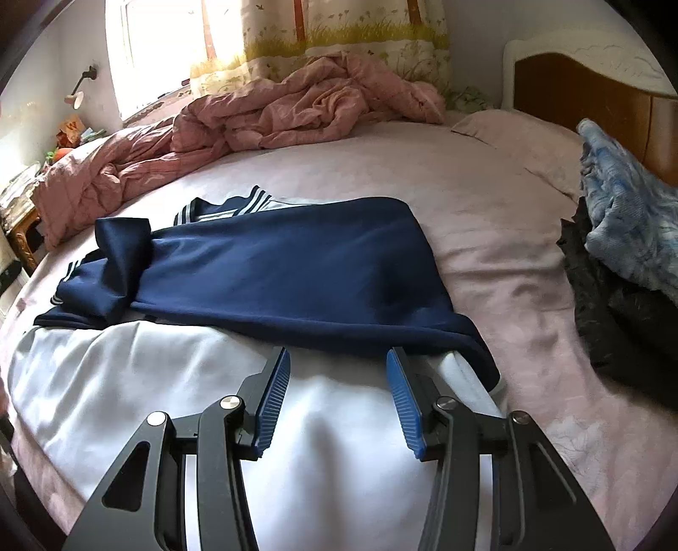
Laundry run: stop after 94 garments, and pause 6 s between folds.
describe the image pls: A two-jawed gripper faces a navy and white garment laid out on a pink-covered bed, with a bunched-up quilt behind it and more clothes or fabric on the right.
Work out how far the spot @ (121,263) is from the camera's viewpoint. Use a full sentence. The range from the camera to the spot @ (121,263) is 9.3 in.
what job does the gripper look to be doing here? Folding clothes
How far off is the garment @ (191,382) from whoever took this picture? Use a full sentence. The distance between the lens and the garment @ (191,382) is 5.7 in.
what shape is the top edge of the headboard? Curved
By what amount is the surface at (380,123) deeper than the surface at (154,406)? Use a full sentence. The difference in camera distance, the surface at (380,123) minus the surface at (154,406), is 21.0 in.
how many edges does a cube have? 12
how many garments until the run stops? 94 garments
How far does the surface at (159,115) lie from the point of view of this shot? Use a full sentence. The camera sees the surface at (159,115) at a depth of 37.8 in.
